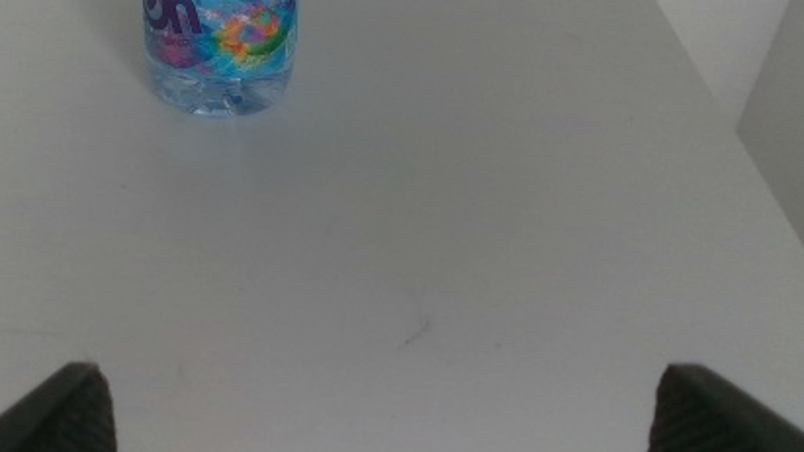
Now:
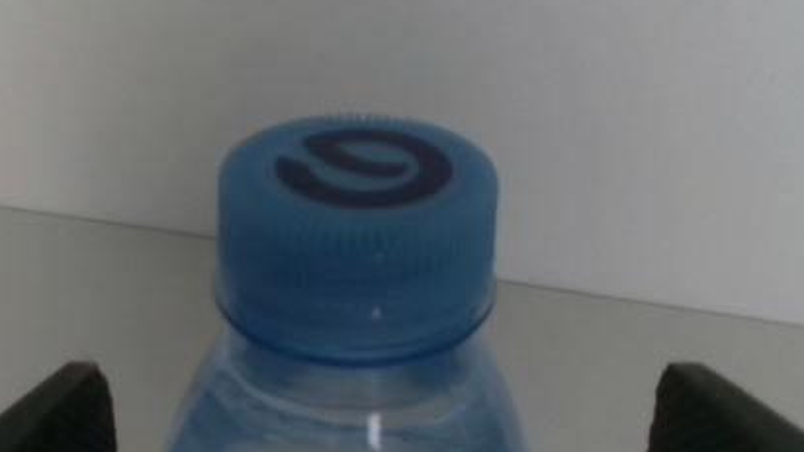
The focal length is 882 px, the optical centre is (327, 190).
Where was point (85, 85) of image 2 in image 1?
out of view
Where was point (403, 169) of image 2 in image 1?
out of view
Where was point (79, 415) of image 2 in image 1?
on the gripper
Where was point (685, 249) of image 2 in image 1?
out of view
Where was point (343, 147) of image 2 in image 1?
out of view
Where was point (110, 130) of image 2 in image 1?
out of view
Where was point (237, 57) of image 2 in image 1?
out of view
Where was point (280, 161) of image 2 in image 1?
out of view
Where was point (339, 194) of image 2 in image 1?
out of view
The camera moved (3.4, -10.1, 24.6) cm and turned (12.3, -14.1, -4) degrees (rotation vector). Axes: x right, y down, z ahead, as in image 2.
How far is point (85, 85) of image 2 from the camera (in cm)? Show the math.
In image 1: out of view, so can't triangulate
Estimated depth ≈ 35.2 cm
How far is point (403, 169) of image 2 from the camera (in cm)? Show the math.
In image 1: out of view, so can't triangulate
Estimated depth ≈ 33.9 cm
